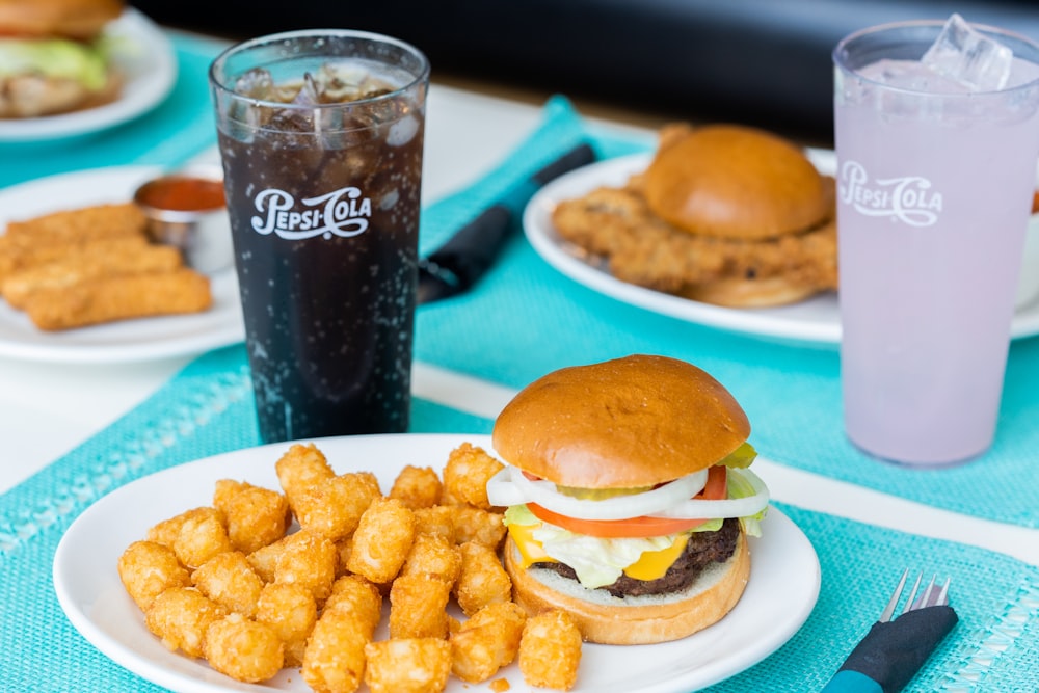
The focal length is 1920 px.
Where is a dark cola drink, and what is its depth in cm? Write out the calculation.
Location: (326, 224)
Opposite edges: (320, 34), (332, 433)
Span in the image = sqrt((332 - 320)**2 + (433 - 34)**2) = 399 px
True span ~ 18.0 cm
Depth = focal length * true span / span in the image = 1920 * 18.0 / 399 = 86.6 cm
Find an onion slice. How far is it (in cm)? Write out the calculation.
Location: (587, 508)
Opposite edges: (487, 494), (699, 491)
Span in the image = sqrt((699 - 487)**2 + (494 - 491)**2) = 212 px
True span ~ 8.3 cm
Depth = focal length * true span / span in the image = 1920 * 8.3 / 212 = 75.2 cm
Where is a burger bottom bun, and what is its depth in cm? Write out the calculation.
Location: (634, 611)
Opposite edges: (513, 598), (738, 601)
Span in the image = sqrt((738 - 513)**2 + (601 - 598)**2) = 225 px
True span ~ 8.9 cm
Depth = focal length * true span / span in the image = 1920 * 8.9 / 225 = 75.9 cm
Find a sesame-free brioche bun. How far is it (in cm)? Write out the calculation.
Location: (620, 423)
Opposite edges: (491, 433), (745, 415)
Span in the image = sqrt((745 - 491)**2 + (433 - 415)**2) = 255 px
True span ~ 10.1 cm
Depth = focal length * true span / span in the image = 1920 * 10.1 / 255 = 76.0 cm
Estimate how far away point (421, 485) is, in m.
0.831
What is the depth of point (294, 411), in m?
0.901
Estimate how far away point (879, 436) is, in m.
0.930
